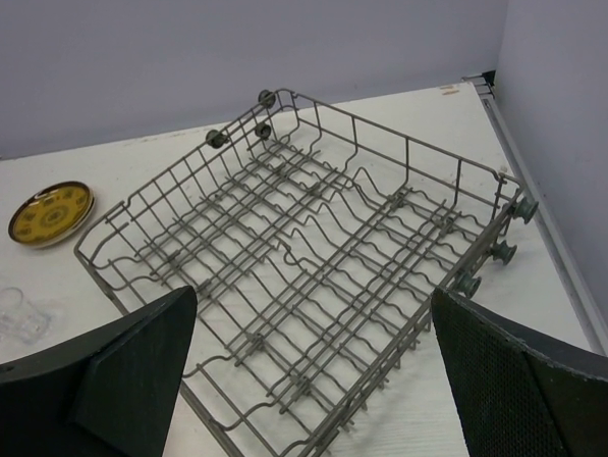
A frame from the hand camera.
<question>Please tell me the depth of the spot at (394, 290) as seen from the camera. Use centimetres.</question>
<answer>Approximately 51.1 cm</answer>
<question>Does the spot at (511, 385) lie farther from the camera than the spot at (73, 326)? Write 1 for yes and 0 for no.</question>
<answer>0</answer>
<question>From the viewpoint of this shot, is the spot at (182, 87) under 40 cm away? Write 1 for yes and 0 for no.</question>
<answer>0</answer>
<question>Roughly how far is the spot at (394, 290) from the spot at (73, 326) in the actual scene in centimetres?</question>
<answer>Approximately 46.5 cm</answer>
